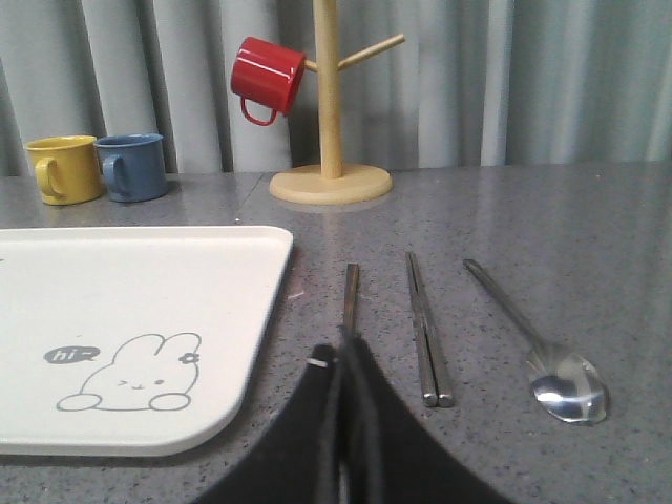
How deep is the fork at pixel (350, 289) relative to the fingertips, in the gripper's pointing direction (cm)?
23
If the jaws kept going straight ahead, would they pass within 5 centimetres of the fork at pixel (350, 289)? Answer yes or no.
No
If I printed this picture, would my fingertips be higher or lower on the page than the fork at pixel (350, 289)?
Lower
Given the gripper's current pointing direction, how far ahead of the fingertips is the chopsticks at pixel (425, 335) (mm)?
172
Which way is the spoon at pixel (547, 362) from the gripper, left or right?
right
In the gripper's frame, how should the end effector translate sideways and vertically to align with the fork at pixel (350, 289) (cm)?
right by 1; down by 9
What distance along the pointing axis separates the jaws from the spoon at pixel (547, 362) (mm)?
143
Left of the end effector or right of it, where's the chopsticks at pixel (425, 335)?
right
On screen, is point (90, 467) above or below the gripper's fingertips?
Below
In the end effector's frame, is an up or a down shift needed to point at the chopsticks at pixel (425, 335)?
down
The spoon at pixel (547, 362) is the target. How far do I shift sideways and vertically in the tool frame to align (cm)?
right by 11; down by 9
